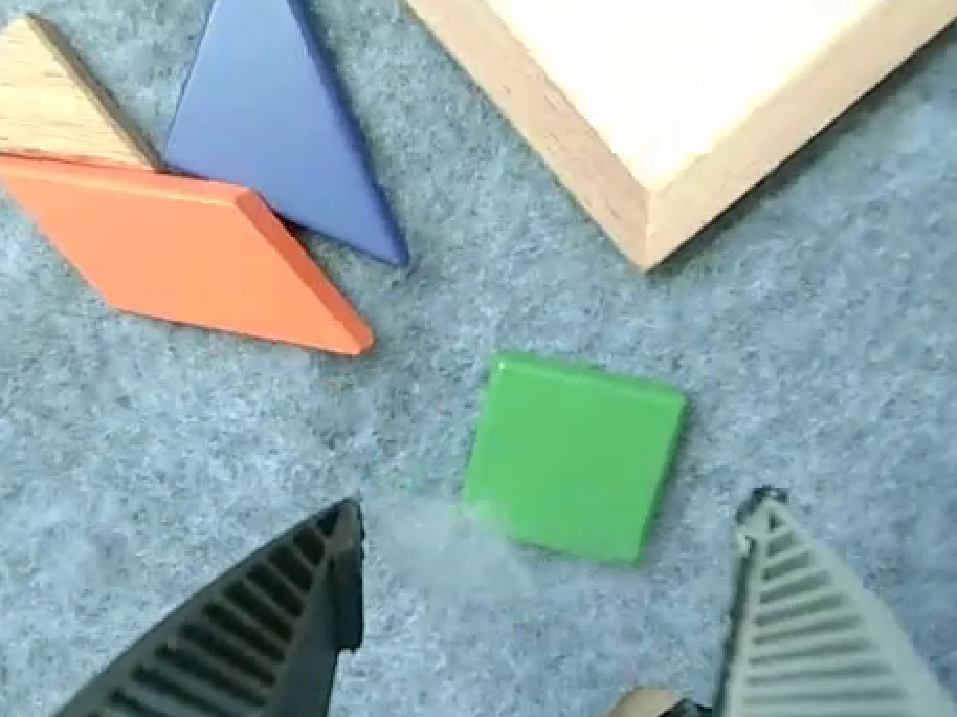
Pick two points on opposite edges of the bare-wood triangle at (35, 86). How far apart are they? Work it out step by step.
Physical size ≈ 2.3 cm
Endpoints: (28, 155), (43, 19)
Apparent size = √((43 − 28)² + (155 − 19)²) = 137 px
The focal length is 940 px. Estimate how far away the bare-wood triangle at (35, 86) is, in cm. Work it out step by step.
Depth = focal length × physical size ÷ apparent size = 940 × 2.3 ÷ 137 = 15.8 cm
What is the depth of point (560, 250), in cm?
17.0
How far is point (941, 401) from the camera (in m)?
0.17
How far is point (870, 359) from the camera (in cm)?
17.0
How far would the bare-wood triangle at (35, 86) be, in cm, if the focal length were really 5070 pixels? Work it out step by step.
Depth = focal length × physical size ÷ apparent size = 5070 × 2.3 ÷ 137 = 85.1 cm
